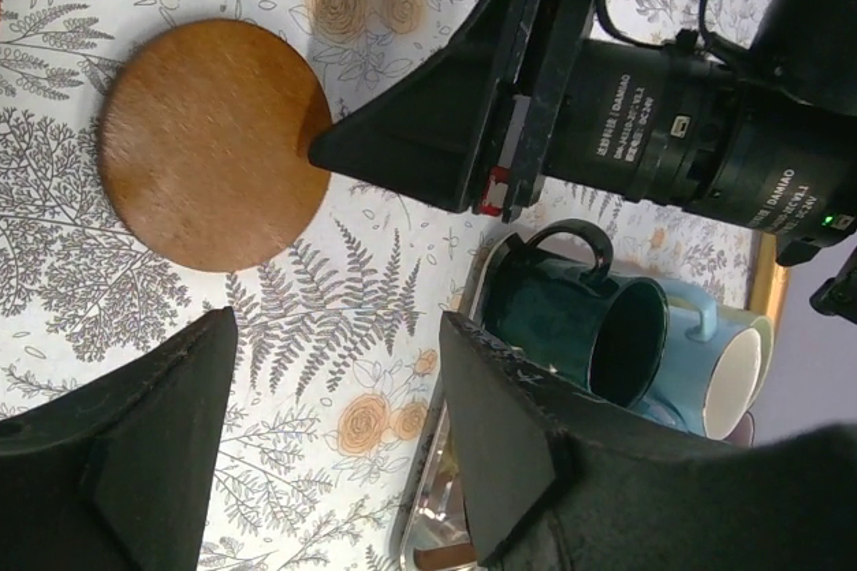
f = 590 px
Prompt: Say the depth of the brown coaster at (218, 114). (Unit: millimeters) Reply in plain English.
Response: The camera sees the brown coaster at (218, 114) at a depth of 250 millimeters.

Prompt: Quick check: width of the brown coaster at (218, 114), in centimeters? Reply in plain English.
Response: The physical width of the brown coaster at (218, 114) comes out to 9.0 centimeters.

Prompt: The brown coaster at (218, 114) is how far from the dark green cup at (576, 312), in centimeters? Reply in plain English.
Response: The distance of the dark green cup at (576, 312) from the brown coaster at (218, 114) is about 23.0 centimeters.

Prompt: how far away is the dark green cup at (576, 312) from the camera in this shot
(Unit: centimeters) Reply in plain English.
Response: Looking through the camera, the dark green cup at (576, 312) is about 34.2 centimeters away.

